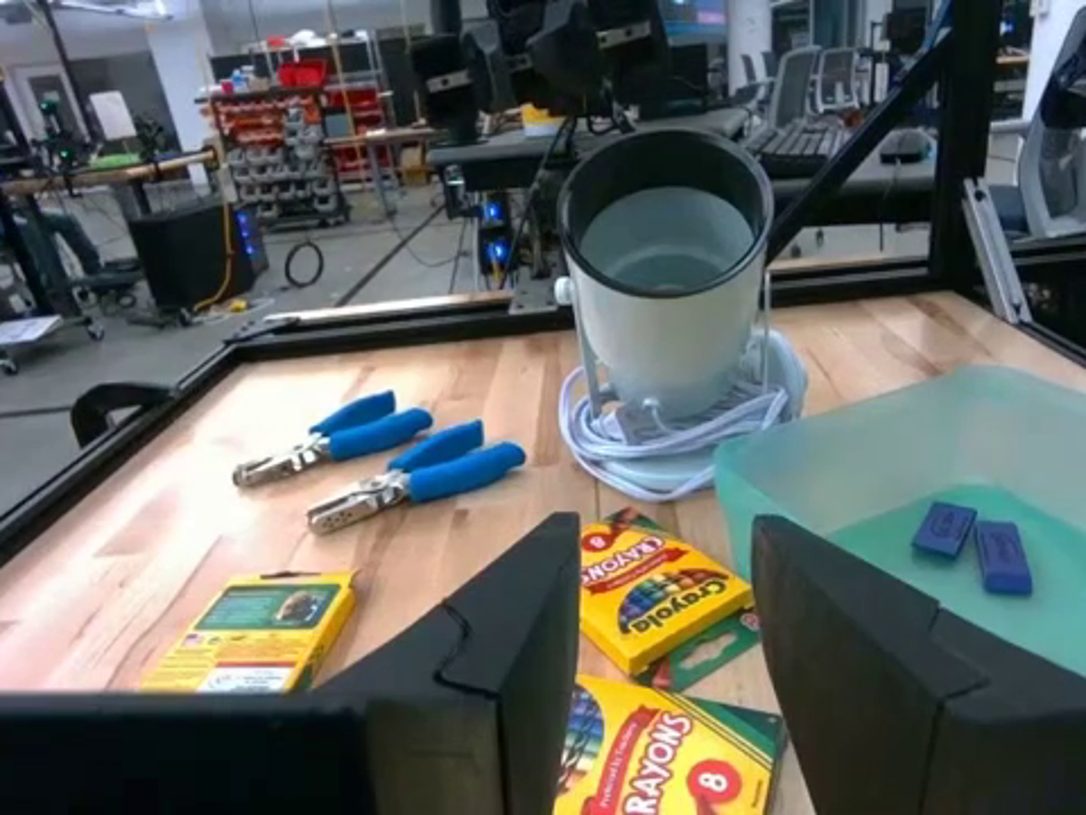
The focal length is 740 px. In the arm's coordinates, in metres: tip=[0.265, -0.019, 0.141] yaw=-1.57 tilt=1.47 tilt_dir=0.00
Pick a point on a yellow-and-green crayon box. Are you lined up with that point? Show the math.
Yellow-and-green crayon box: pixel (254, 632)
Spot straight below the gripper: below the picture
Gap right in the picture ≈ -0.185 m
Gap up in the picture ≈ 0.171 m
Picture right, in the arm's axes = (cos(yaw), sin(yaw)) = (cos(-1.57), sin(-1.57)) = (0.001, -1.000)
Picture up, in the arm's axes = (-sin(yaw), cos(yaw)) = (1.000, 0.001)
Move = gap right × picture right + gap up × picture up = -0.185 × (0.001, -1.000) + 0.171 × (1.000, 0.001) = (0.171, 0.185) m
New position = tip + move = (0.265, -0.019) + (0.171, 0.185) = (0.436, 0.166) m
Distance to move = √(0.171² + 0.185²) = 0.252 m
Lined up (within 0.02 m)? 0.252 ≥ 0.02, so no
